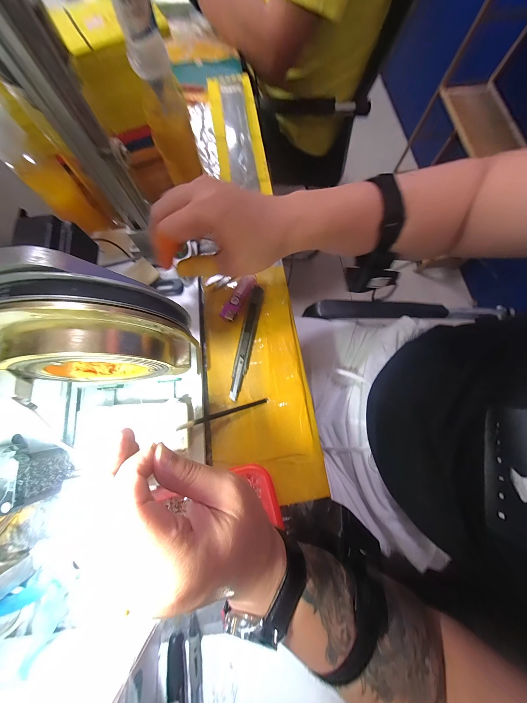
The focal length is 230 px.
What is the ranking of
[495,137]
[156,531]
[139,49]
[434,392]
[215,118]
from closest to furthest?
1. [156,531]
2. [139,49]
3. [434,392]
4. [215,118]
5. [495,137]

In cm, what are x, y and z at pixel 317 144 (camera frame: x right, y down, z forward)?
(17.3, -66.5, 74.0)

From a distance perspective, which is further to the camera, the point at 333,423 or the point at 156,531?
the point at 333,423

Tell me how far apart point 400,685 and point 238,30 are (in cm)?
96.3

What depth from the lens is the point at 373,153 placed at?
142.2cm

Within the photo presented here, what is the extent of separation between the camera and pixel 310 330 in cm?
48.6

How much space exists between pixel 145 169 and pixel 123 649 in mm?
580

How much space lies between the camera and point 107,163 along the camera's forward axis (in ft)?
0.741

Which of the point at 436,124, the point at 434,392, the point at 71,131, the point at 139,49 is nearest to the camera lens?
the point at 71,131

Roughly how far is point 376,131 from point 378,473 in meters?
1.796

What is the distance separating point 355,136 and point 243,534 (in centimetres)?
188.8

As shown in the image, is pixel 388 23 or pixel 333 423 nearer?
pixel 333 423

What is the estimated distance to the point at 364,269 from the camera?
0.277 meters

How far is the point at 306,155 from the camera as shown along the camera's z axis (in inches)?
30.68

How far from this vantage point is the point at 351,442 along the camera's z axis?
38.8 centimetres

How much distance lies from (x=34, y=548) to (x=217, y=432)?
22.5 centimetres

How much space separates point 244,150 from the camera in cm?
38.4

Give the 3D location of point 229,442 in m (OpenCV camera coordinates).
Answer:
(-0.042, 0.112, 0.283)

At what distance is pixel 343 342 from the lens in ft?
1.533

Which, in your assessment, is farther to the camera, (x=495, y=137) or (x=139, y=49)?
(x=495, y=137)

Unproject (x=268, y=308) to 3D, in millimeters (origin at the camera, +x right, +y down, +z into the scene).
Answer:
(7, -62, 329)

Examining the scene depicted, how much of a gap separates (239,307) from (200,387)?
0.396 feet

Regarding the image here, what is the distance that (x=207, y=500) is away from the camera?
153 mm
